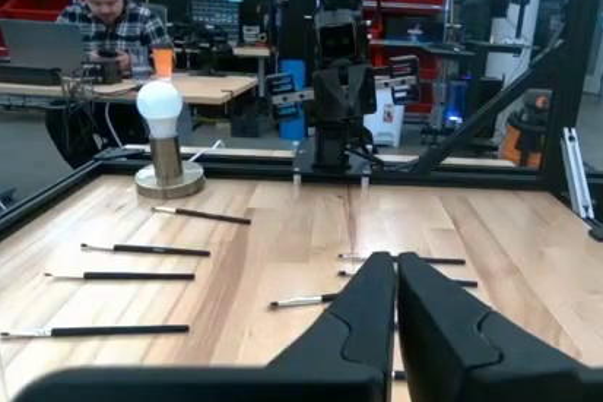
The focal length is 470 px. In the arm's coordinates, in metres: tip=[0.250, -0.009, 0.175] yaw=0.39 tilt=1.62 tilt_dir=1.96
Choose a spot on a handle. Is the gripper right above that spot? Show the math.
Handle: at (107, 329)
Spot straight below the gripper: below the image
Gap right in the image ~ -0.198 m
Gap up in the image ~ 0.233 m
Image right, in the arm's axes = (cos(yaw), sin(yaw)) = (cos(0.39), sin(0.39)) = (0.925, 0.380)
Image up, in the arm's axes = (-sin(yaw), cos(yaw)) = (-0.380, 0.925)
Move = gap right * image right + gap up * image up = -0.198 * (0.925, 0.380) + 0.233 * (-0.380, 0.925) = (-0.272, 0.140) m
New position = tip + move = (0.250, -0.009) + (-0.272, 0.140) = (-0.022, 0.131) m
Distance to move = sqrt((-0.272)**2 + 0.140**2) = 0.306 m
Lined up (within 0.02 m)? 0.306 >= 0.02, so no
